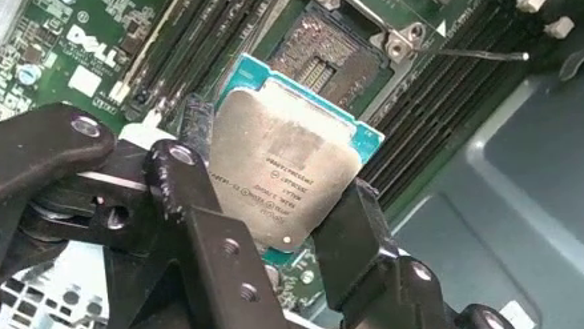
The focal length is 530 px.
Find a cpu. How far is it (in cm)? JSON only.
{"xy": [288, 176], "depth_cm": 14.8}
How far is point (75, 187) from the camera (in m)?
0.100
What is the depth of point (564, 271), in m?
0.199
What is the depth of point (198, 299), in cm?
7.6
